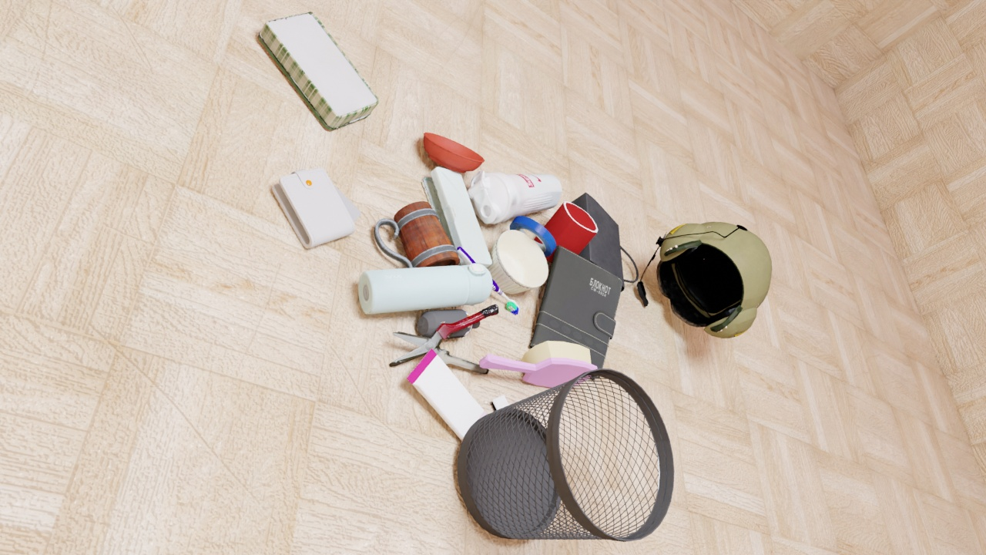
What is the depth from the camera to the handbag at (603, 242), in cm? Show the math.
Edges: (582, 194), (627, 281)
Actual span across the view: about 20.5 cm
Span in the image = sqrt((627 - 582)^2 + (281 - 194)^2) = 98 px
Focal length: about 710 px
Distance from the camera = focal length * actual span / span in the image = 710 * 20.5 / 98 = 148.5 cm
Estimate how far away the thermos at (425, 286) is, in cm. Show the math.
Edges: (358, 294), (492, 281)
Actual span across the view: about 20.8 cm
Span in the image = sqrt((492 - 358)^2 + (294 - 281)^2) = 135 px
Distance from the camera = focal length * actual span / span in the image = 710 * 20.8 / 135 = 109.4 cm
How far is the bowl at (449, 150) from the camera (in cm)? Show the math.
Edges: (422, 141), (483, 162)
Actual span across the view: about 11.9 cm
Span in the image = sqrt((483 - 422)^2 + (162 - 141)^2) = 65 px
Distance from the camera = focal length * actual span / span in the image = 710 * 11.9 / 65 = 130.0 cm
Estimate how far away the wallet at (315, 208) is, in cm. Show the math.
Edges: (296, 171), (337, 240)
Actual span across the view: about 12.2 cm
Span in the image = sqrt((337 - 296)^2 + (240 - 171)^2) = 80 px
Distance from the camera = focal length * actual span / span in the image = 710 * 12.2 / 80 = 108.3 cm
